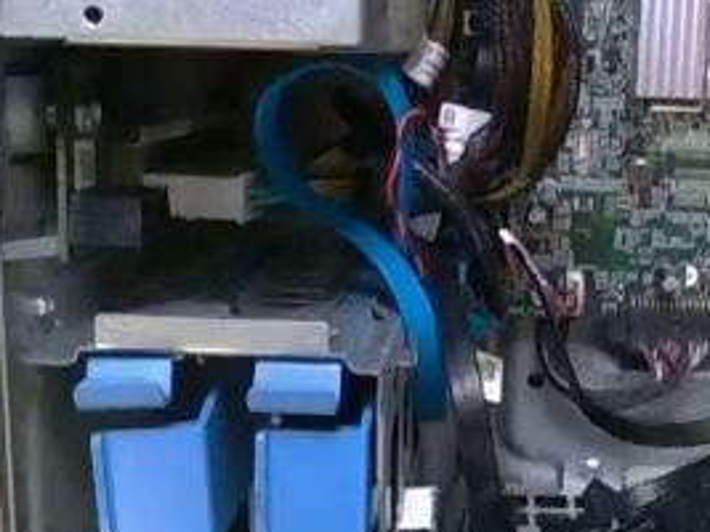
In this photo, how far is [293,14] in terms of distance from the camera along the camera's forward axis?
177 millimetres

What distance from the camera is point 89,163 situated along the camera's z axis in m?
0.220

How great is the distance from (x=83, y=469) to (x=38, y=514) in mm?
20

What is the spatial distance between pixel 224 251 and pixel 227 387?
2.11 inches

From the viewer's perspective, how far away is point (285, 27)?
0.583ft

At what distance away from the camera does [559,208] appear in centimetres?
32.0

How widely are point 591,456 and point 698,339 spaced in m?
0.056

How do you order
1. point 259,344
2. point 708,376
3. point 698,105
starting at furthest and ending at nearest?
1. point 708,376
2. point 698,105
3. point 259,344

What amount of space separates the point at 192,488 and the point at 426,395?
0.060m

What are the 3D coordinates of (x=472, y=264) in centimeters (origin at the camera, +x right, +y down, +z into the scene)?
(2.9, 0.0, 25.6)

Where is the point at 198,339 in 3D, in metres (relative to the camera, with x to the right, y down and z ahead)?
(-0.028, 0.013, 0.202)

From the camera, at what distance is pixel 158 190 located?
22.7 cm

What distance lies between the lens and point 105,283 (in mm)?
227

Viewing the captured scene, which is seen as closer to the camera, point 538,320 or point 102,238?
point 102,238

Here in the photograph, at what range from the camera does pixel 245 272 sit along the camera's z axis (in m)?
0.243

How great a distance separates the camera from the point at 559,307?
326 millimetres

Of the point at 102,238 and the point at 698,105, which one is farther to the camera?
the point at 698,105
